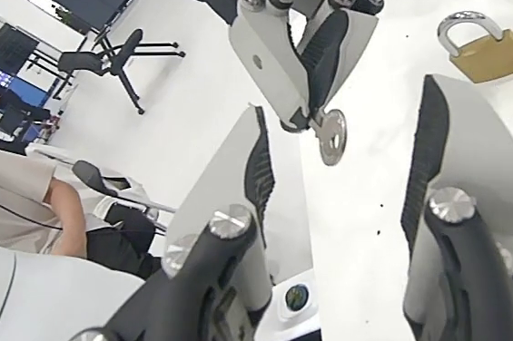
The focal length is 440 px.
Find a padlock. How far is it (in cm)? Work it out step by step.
Pixel: (497, 53)
Endpoints: (460, 69), (501, 29)
Apparent size = sqrt((501 - 460)^2 + (69 - 29)^2) = 57 px
Physical size ≈ 3.8 cm
Distance from the camera = focal length * physical size / apparent size = 440 * 3.8 / 57 = 29.3 cm
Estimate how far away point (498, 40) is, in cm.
27.6
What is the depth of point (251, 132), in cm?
11.2
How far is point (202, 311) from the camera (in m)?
0.07
